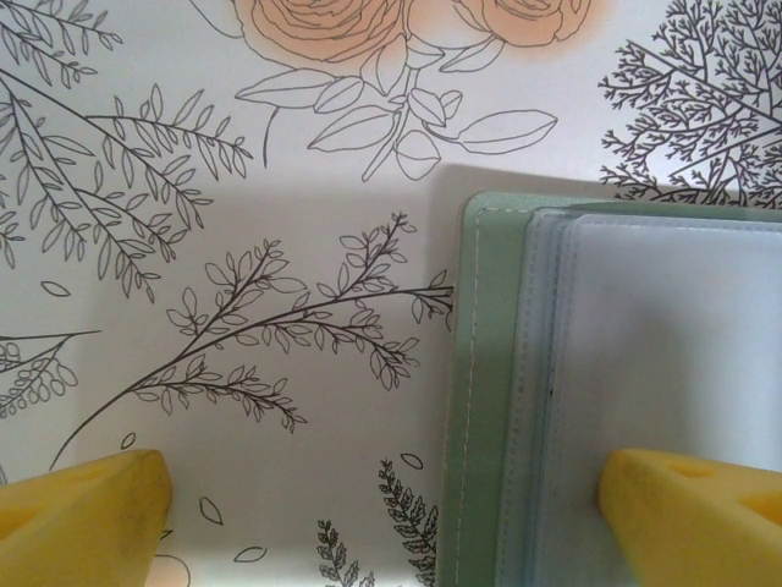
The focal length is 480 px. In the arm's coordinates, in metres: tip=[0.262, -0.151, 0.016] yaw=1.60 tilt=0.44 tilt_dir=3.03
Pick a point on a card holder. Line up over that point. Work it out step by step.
Card holder: pixel (484, 404)
Going straight down, the gripper lands at: (402, 459)
Error right in the image ≈ 0.015 m
Error up in the image ≈ 0.013 m
Image right, in the arm's axes = (cos(yaw), sin(yaw)) = (cos(1.60), sin(1.60)) = (-0.029, 1.000)
Image up, in the arm's axes = (-sin(yaw), cos(yaw)) = (-1.000, -0.029)
Move = error right × image right + error up × image up = 0.015 × (-0.029, 1.000) + 0.013 × (-1.000, -0.029) = (-0.013, 0.015) m
New position = tip + move = (0.262, -0.151) + (-0.013, 0.015) = (0.249, -0.136) m
Length of the move = √((-0.013)² + 0.015²) = 0.01985 m
Already lined up (within 0.02 m)? 0.01985 < 0.02, so yes
